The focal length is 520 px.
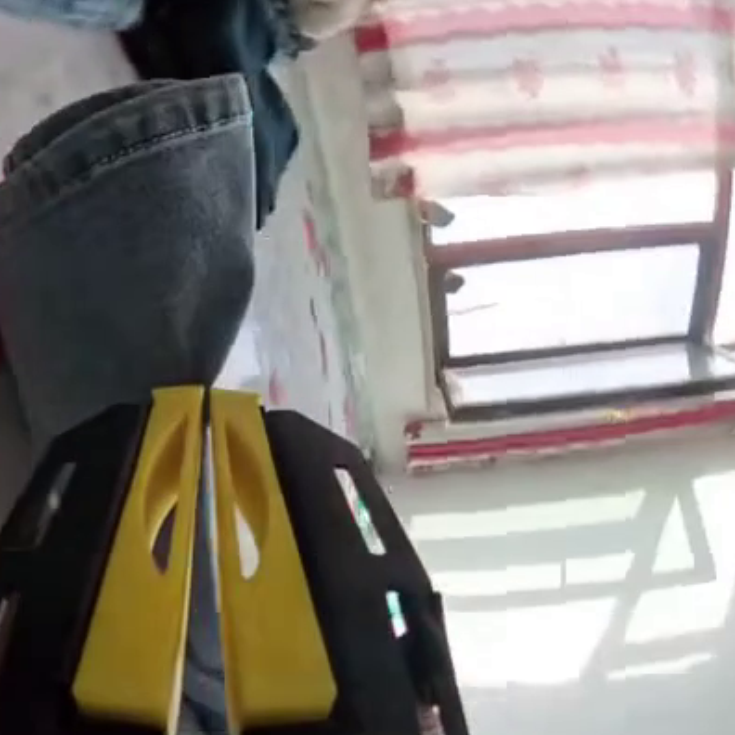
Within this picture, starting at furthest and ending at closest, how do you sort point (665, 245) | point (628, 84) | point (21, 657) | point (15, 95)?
point (665, 245) → point (628, 84) → point (15, 95) → point (21, 657)

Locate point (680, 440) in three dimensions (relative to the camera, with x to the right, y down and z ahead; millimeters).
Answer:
(1578, 334, 2419)

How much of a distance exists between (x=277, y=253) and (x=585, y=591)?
1.790 m

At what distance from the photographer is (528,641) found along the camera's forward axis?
1.843 metres

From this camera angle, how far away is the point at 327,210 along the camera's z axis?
6.424 feet

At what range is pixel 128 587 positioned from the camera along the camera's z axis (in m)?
0.066

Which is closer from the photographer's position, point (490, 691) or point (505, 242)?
point (490, 691)

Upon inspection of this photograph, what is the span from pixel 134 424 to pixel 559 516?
243.9 cm

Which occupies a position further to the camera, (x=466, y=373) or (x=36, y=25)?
(x=466, y=373)

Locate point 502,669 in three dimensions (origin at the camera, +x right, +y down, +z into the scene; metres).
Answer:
(0.563, 1.093, 1.773)

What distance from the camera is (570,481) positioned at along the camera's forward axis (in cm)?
239.9

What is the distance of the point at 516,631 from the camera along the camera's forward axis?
1.888 m

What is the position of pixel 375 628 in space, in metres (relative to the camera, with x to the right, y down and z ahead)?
(0.003, 0.037, 0.071)

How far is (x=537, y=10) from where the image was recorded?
1568mm

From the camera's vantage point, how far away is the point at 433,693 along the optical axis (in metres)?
0.066

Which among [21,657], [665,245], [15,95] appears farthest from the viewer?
[665,245]

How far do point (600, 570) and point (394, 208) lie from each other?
165.7cm

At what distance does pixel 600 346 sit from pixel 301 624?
2.781m

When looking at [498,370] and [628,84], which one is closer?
[628,84]

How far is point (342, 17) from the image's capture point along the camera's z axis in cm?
72.6

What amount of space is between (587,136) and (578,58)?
0.930ft

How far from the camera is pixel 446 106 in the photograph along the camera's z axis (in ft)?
5.763

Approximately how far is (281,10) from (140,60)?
34.6 centimetres
